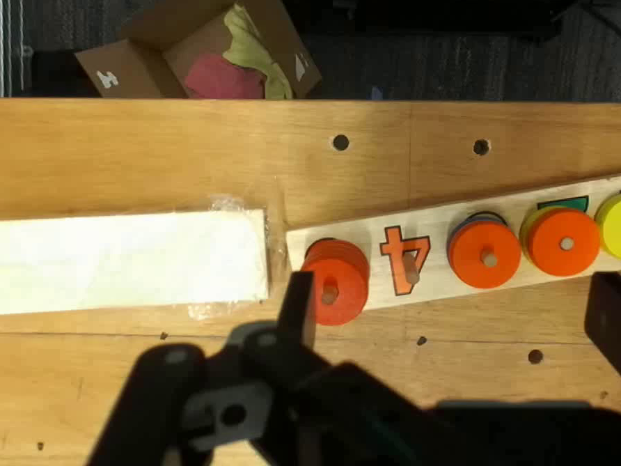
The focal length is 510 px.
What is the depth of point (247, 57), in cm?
114.5
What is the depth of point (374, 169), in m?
0.295
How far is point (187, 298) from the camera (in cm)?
29.0
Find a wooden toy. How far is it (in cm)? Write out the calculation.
Pixel: (488, 249)
Edge pixels: (476, 199), (491, 289)
Apparent span = √((491 − 476)² + (289 − 199)²) = 91 px
Actual span ≈ 5.0 cm
Depth = focal length × actual span ÷ apparent span = 510 × 5.0 ÷ 91 = 28.0 cm
